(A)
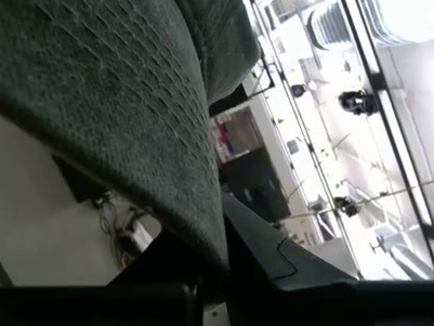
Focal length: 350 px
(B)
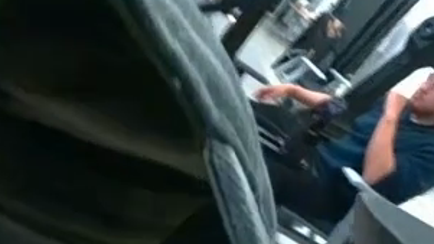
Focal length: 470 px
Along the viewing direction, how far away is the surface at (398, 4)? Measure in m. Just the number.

3.38

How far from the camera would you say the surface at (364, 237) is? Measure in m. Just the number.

0.09

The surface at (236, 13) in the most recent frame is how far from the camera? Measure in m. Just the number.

0.83

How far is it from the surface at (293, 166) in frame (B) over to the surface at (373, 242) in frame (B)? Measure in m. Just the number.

0.84

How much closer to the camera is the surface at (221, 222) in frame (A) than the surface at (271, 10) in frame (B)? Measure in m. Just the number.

0.72

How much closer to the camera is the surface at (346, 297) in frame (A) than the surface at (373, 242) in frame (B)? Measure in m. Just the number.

0.05

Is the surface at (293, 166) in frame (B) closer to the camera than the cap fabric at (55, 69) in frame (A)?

no

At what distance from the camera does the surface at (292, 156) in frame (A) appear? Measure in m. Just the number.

4.19

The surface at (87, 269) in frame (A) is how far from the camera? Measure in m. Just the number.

2.49

